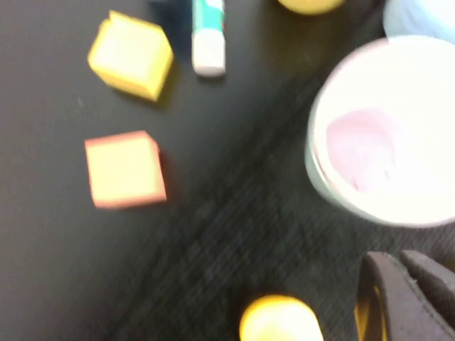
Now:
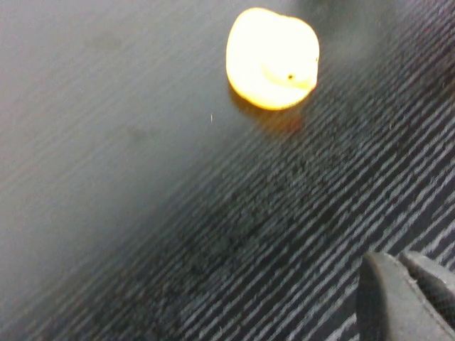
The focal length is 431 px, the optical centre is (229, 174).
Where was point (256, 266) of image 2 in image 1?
on the gripper
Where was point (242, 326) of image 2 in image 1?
on the gripper
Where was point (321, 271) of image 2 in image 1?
out of view
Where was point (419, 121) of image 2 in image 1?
out of view
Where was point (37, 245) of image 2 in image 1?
out of view
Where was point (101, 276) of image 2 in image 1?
out of view
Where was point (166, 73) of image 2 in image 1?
out of view
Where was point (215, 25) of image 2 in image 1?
[220, 290]
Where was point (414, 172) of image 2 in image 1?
out of view
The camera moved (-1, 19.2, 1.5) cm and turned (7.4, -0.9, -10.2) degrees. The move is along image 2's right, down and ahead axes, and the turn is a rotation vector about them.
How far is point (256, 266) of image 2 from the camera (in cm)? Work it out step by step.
In image 1: it moves with the camera, so can't triangulate
Depth by eye ≈ 10.2 cm
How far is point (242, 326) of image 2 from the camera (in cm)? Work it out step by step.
In image 1: it moves with the camera, so can't triangulate
Depth by eye ≈ 7.5 cm
